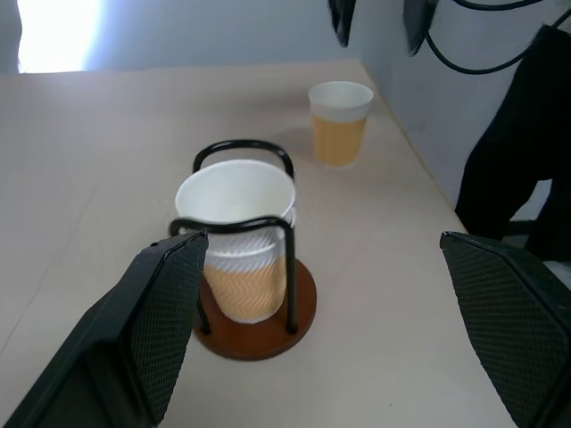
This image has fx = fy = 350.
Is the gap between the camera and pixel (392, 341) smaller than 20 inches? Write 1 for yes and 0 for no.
1
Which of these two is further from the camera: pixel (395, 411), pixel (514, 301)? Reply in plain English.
Measured from the camera, the farther of pixel (395, 411) and pixel (514, 301) is pixel (395, 411).
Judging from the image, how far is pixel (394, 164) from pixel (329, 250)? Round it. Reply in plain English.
The 3D distance between pixel (394, 164) and pixel (329, 250) comes to 6 inches.
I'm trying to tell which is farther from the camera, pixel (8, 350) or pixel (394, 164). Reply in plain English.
Comparing pixel (394, 164) and pixel (8, 350), the more distant object is pixel (394, 164).
